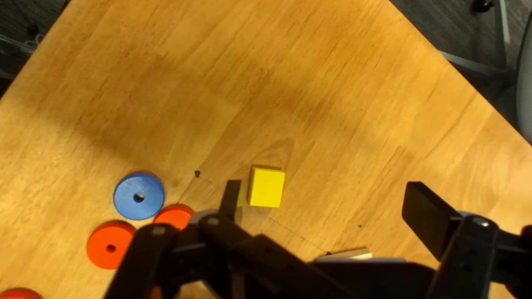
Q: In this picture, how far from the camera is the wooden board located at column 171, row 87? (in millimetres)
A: Roughly 245 millimetres.
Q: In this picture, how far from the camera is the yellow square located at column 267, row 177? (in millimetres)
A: Roughly 268 millimetres.
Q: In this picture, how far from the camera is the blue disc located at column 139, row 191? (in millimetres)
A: Roughly 241 millimetres.
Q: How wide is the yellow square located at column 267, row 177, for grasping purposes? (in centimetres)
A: 2.9 centimetres
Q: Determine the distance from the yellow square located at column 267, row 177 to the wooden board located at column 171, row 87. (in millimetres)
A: Somewhere around 109 millimetres.
